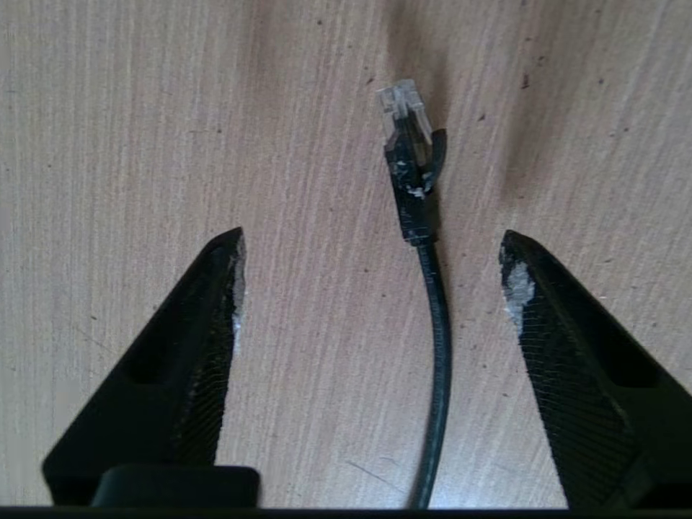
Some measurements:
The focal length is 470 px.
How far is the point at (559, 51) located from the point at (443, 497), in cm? 13.9 cm
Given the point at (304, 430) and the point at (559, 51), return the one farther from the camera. the point at (304, 430)
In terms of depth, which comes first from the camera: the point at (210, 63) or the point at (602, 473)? the point at (602, 473)
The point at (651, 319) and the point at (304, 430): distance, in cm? 11.1 cm
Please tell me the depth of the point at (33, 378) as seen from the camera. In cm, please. 17.5 cm
